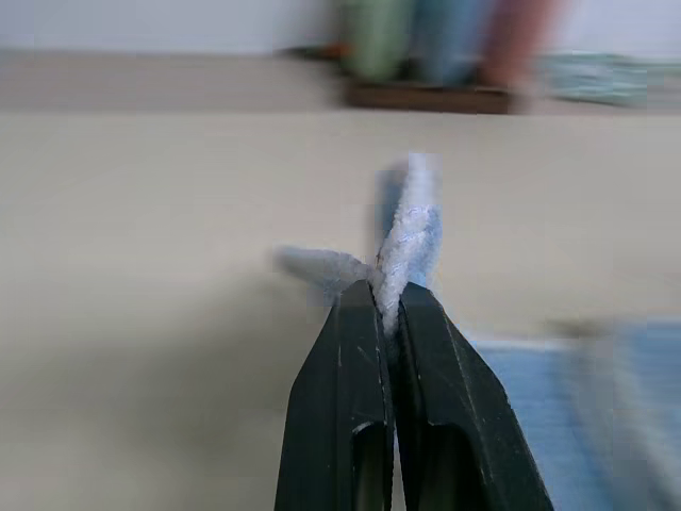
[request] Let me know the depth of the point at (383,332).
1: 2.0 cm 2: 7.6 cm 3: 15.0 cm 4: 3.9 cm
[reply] 2: 7.6 cm
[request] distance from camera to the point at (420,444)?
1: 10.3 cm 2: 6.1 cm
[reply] 2: 6.1 cm
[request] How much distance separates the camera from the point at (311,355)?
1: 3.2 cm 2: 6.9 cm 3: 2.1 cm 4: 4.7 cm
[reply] 2: 6.9 cm
